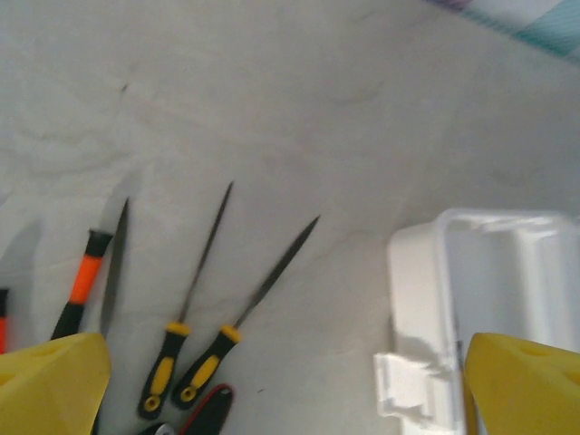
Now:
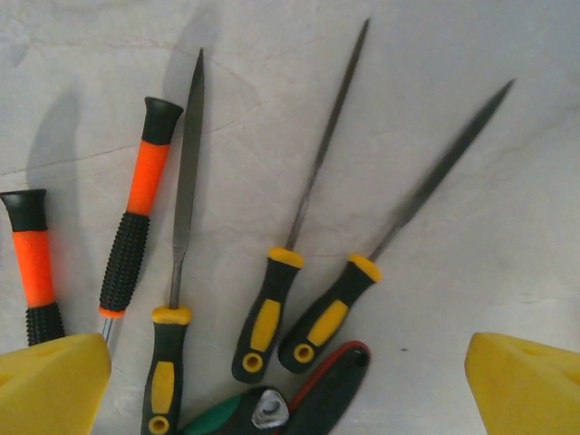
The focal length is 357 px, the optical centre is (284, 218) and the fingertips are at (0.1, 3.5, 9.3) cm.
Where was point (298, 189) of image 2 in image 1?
[187, 284]
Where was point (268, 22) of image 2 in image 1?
[172, 182]
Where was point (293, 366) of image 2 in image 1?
[180, 405]
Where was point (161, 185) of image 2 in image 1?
[94, 284]
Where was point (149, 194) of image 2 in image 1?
[85, 290]
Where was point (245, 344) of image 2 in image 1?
[147, 391]
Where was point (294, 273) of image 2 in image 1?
[183, 339]
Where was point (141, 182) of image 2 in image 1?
[81, 282]
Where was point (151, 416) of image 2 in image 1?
out of view
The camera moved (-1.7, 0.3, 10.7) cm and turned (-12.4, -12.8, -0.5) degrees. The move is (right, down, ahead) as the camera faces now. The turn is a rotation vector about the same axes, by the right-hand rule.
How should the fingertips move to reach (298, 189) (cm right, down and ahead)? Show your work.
In image 1: (187, 284)
Lens distortion: small
Corrected for the turn = (187, 284) rotated by (12.4, 12.8, 0.5) degrees = (270, 204)
Parallax in x = 270 - 298 = -28 px
Pixels from centre = 270 - 284 = -14 px
Depth = (focal length * move right - pixels from centre * move ahead) / parallax = (357 * (-1.7) - (-14) * 10.7) / (-28) = (-606.9 - (-149.8)) / (-28) = -457.1 / (-28) = 16.3 cm
Right of the camera = (x - centre x) * depth / focal length = (298 - 284) * 16.3 / 357 = 0.6 cm
Down from the camera = (y - centre y) * depth / focal length = (189 - 218) * 16.3 / 357 = -1.3 cm
Offset = (right, down, depth) - fingertips = (0.6, -1.3, 16.3) - (0.1, 3.5, 9.3) = (0.5, -4.8, 7.0) cm
Between the fingers? no
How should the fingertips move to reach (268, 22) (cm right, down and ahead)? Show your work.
In image 1: (172, 182)
Lens distortion: small
Corrected for the turn = (172, 182) rotated by (12.4, 12.8, 0.5) degrees = (253, 103)
Parallax in y = 103 - 22 = 81 px
Pixels from centre = 103 - 218 = -115 px
Depth = (focal length * move down - pixels from centre * move ahead) / parallax = (357 * 0.3 - (-115) * 10.7) / 81 = (107.1 - (-1230.5)) / 81 = 1337.6 / 81 = 16.5 cm
Right of the camera ~ -0.8 cm
Down from the camera ~ -9.2 cm
Offset = (right, down, depth) - fingertips = (-0.8, -9.2, 16.5) - (0.1, 3.5, 9.3) = (-0.9, -12.7, 7.2) cm
Between the fingers? no
